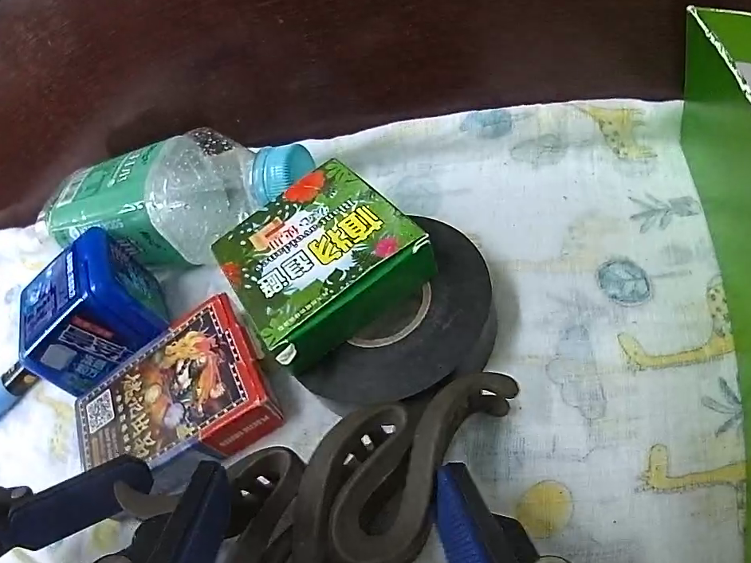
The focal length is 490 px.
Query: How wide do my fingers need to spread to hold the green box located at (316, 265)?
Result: 5.7 cm
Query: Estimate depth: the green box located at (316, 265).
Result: 15.0 cm
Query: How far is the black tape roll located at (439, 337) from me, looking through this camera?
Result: 14.3 cm
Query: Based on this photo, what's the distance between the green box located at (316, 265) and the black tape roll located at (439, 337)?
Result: 4.3 cm
